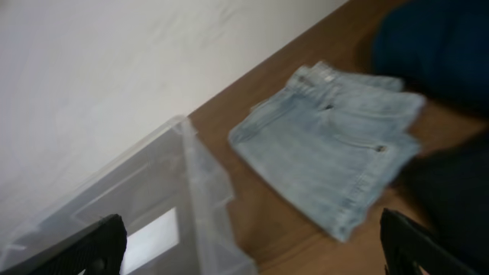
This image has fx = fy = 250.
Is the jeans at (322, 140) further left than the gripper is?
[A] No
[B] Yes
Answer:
[A] No
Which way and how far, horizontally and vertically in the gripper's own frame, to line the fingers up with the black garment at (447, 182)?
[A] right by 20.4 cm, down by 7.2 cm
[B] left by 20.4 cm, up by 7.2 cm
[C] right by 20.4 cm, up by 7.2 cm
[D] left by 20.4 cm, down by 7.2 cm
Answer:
[A] right by 20.4 cm, down by 7.2 cm
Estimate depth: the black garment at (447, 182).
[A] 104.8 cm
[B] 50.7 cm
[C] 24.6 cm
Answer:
[C] 24.6 cm
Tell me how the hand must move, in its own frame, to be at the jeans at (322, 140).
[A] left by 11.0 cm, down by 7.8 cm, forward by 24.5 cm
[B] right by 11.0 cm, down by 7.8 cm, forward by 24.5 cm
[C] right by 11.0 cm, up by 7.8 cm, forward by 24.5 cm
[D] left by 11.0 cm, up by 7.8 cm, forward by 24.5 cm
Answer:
[B] right by 11.0 cm, down by 7.8 cm, forward by 24.5 cm
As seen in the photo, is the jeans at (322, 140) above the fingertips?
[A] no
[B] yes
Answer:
[B] yes
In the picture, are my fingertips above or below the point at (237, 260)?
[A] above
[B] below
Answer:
[A] above
